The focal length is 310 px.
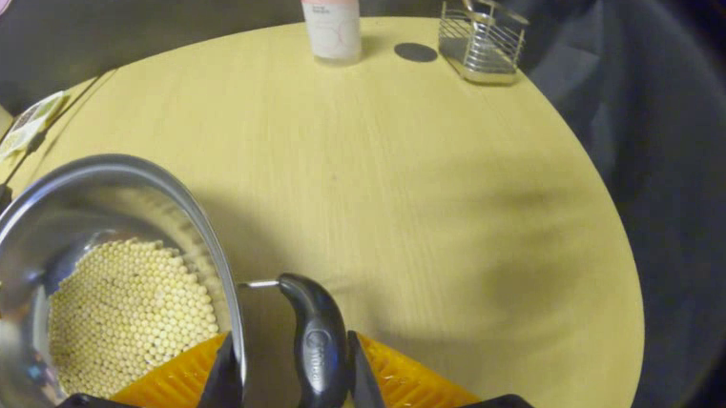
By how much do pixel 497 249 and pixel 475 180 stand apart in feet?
0.218

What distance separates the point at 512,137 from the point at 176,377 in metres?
0.323

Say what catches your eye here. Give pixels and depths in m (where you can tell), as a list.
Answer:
- bottle (329,0): 0.246 m
- wire basket (480,38)
- pot (98,200): 0.166 m

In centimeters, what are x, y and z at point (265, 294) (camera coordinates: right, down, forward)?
(-6.2, 6.8, 18.6)

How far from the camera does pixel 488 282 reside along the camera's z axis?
193 mm

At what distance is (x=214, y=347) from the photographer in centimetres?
11.1

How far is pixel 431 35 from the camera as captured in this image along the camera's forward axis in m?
0.389

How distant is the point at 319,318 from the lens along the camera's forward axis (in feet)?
0.386

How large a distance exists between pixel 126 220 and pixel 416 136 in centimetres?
25.7

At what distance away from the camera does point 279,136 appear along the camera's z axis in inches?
10.37

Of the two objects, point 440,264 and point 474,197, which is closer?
point 440,264

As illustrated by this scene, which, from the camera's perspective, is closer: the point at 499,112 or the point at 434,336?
the point at 434,336

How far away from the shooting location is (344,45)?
0.995 feet

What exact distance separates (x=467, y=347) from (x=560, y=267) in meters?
0.104

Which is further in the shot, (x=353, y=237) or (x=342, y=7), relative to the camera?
(x=342, y=7)

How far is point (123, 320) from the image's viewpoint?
0.159 metres

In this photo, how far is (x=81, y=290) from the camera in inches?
6.52

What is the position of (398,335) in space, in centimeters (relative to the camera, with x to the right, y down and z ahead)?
(2.5, 9.1, 17.3)
